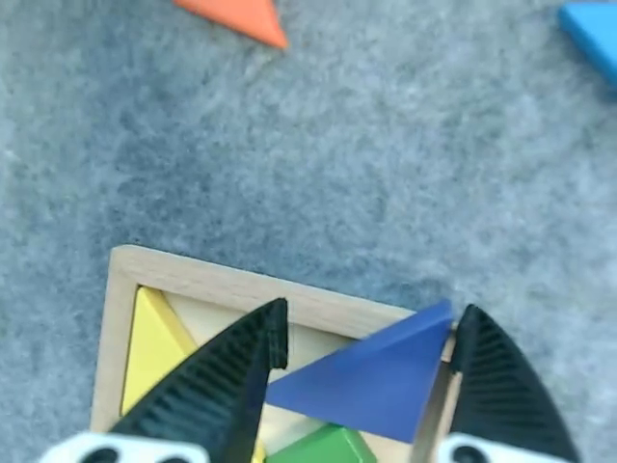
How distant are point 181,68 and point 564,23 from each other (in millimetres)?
105

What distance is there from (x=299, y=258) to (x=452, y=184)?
51mm

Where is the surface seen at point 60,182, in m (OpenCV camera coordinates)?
(-0.089, -0.017, 0.150)

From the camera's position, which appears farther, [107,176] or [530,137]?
[107,176]

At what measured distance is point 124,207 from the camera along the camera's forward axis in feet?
0.480

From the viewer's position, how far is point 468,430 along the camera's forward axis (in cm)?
7.9

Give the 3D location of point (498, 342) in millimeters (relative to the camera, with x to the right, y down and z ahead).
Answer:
(43, 26, 104)

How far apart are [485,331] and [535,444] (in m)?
0.035

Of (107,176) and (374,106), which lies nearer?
(374,106)

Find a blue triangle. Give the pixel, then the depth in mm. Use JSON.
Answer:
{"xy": [371, 381], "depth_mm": 125}

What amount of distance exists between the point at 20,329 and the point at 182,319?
0.234 feet

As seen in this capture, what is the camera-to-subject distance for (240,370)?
95mm

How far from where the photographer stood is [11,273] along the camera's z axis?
16.3 cm

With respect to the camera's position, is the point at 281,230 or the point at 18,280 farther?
the point at 18,280

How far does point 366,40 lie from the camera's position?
120 millimetres

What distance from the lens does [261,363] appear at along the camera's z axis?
10.4cm

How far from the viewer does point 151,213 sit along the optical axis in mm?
145

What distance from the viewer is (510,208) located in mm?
120
